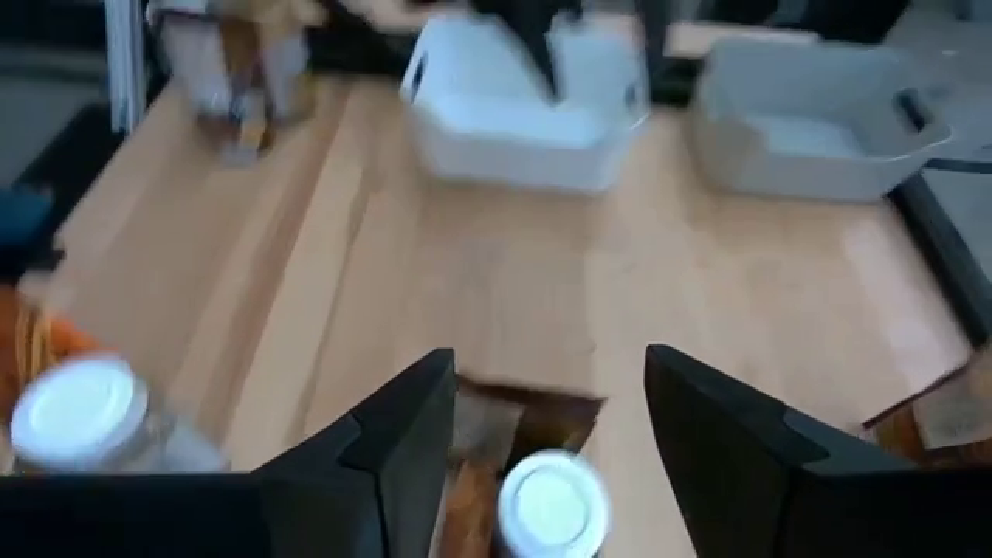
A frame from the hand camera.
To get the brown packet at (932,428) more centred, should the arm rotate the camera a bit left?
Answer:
no
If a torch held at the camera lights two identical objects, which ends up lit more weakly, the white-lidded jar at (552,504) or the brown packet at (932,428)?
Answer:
the brown packet
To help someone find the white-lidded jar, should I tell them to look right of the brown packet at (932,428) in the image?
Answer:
no
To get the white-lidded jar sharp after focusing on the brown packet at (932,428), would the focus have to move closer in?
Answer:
yes
